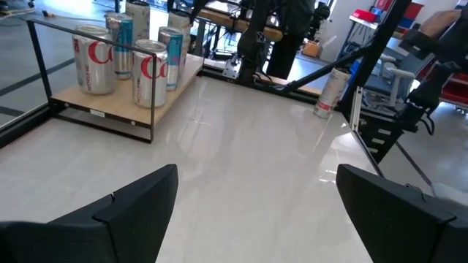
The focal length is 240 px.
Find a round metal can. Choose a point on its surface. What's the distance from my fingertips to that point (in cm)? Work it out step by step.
Where the fingertips would meet: pixel (258, 175), depth ≈ 11.0 cm
Round metal can: pixel (170, 36), depth ≈ 49.6 cm
Ahead = object depth - fingertip depth = 49.6 - 11.0 = 38.6 cm
Right of the fingertips ≈ -15.0 cm
Down from the fingertips ≈ -22.5 cm
Straight-line distance = √(ahead² + right² + down²) = √(38.6² + (-15.0)² + (-22.5)²) = 47.1 cm
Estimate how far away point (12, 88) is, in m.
1.79
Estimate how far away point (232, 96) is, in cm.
76.6
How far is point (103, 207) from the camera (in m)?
0.07
